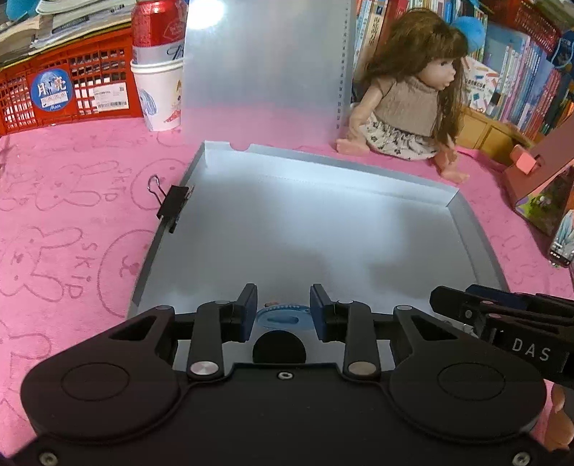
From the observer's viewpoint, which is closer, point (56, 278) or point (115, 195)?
point (56, 278)

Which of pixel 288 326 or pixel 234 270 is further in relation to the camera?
pixel 234 270

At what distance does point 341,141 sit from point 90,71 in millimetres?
387

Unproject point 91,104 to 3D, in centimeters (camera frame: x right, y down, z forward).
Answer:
(-30.8, -20.0, 30.5)

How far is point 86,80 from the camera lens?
0.886 ft

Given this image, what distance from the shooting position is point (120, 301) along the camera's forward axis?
6.50 inches

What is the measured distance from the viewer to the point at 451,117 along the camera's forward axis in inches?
12.73

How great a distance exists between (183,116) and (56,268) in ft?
0.727

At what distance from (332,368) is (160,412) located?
0.042 meters

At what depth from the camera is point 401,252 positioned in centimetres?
23.7

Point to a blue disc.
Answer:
(282, 317)

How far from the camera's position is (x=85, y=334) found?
0.141 m

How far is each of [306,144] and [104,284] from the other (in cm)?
28.4

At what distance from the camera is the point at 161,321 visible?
0.263 ft

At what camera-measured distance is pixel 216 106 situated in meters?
0.297

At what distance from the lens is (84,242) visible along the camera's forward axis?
0.614ft

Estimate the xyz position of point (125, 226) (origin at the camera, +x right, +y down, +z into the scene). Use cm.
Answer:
(-14.2, -0.5, 20.7)
